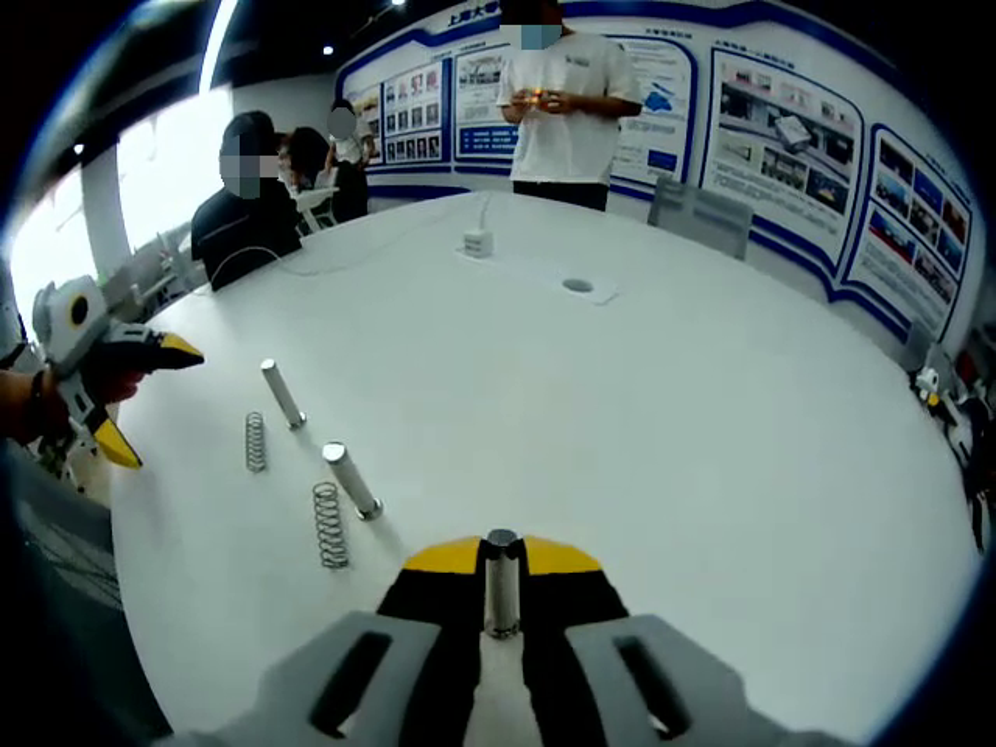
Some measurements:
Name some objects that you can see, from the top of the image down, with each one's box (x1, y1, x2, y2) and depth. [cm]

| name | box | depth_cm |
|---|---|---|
| gray mesh chair | [647, 176, 753, 260] | 111.8 |
| white power adapter | [464, 229, 493, 258] | 45.2 |
| metal coil spring | [244, 411, 266, 473] | 21.2 |
| metal coil spring | [313, 482, 349, 570] | 14.9 |

